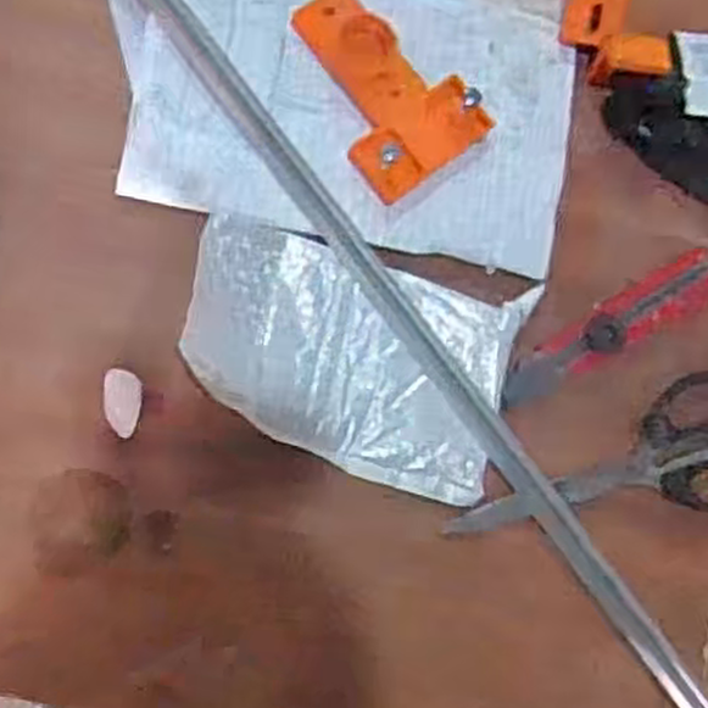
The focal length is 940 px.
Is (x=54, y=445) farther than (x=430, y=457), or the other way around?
(x=430, y=457)

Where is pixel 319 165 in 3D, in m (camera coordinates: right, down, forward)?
(-0.022, -0.101, 0.532)

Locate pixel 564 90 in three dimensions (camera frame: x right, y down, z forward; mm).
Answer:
(118, -149, 590)

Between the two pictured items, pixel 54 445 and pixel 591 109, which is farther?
pixel 591 109

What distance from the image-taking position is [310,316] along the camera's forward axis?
0.52m

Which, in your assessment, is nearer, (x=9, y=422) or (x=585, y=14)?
(x=9, y=422)

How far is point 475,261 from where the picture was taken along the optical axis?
1.822 ft

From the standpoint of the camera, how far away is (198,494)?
0.49 meters

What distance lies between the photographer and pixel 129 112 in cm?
51.6

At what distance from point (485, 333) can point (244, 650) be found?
21.8 centimetres

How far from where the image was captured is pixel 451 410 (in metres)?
0.53

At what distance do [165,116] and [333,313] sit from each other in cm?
13.9

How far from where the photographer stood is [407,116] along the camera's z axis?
1.783 ft

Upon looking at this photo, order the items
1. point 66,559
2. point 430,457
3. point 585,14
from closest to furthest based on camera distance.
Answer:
point 66,559 → point 430,457 → point 585,14

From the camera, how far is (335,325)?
1.716ft

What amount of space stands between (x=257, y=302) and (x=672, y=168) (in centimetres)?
26.9

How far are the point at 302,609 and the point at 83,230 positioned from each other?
0.24 m

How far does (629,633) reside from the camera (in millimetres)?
531

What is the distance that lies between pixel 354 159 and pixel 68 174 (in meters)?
0.15

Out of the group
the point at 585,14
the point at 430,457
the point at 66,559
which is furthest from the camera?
the point at 585,14

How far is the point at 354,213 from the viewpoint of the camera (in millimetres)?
530

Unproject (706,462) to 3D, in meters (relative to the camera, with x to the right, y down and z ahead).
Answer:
(0.199, 0.065, 0.568)

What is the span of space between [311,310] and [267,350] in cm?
3.7
